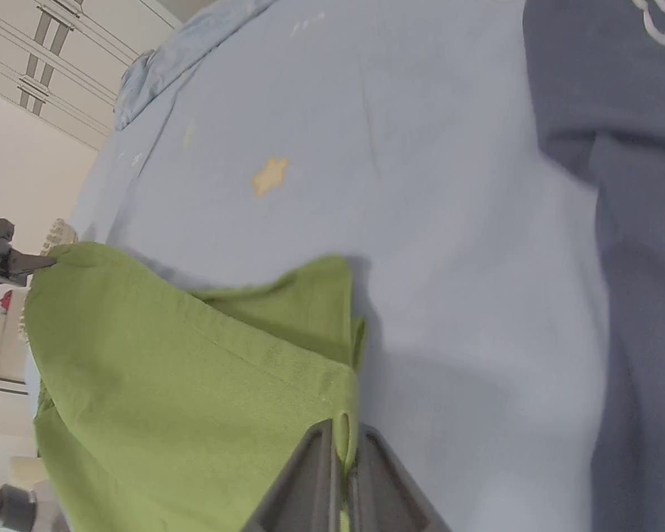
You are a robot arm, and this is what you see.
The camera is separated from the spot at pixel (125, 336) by 0.20 meters.
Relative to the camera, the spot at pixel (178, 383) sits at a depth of 0.15 meters.
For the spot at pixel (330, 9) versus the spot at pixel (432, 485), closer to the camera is the spot at pixel (432, 485).
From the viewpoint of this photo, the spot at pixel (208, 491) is 0.12 meters away.
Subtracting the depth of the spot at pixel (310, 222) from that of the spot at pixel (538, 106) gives -0.06 meters.
